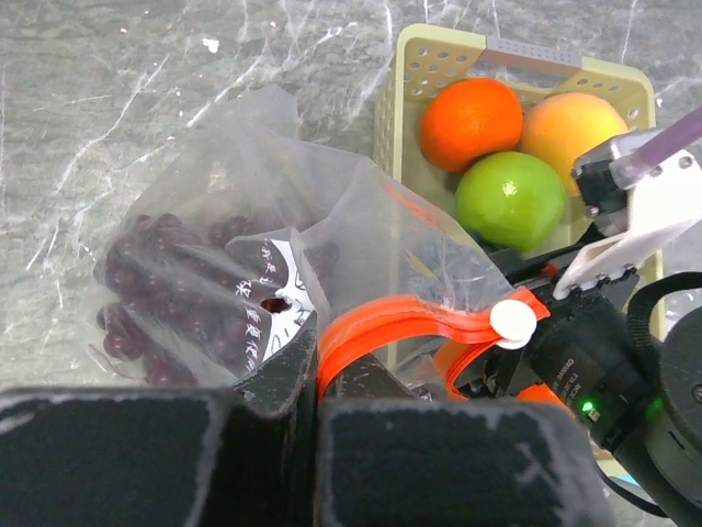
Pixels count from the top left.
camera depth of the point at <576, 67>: 31.2cm.
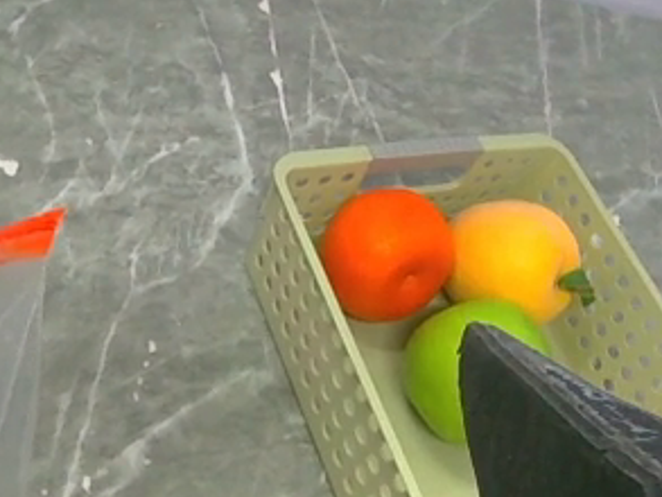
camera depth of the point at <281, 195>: 45.2cm.
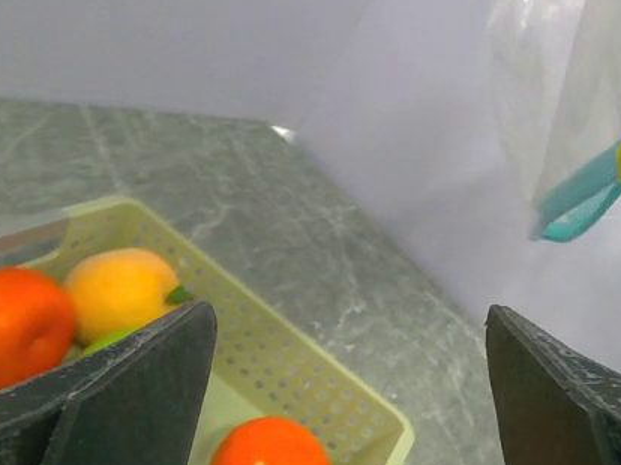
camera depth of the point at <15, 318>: 36.0cm.
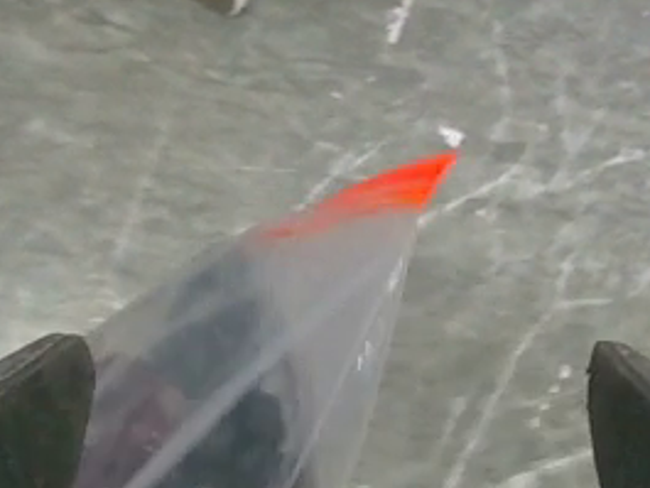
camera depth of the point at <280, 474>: 38.4cm.
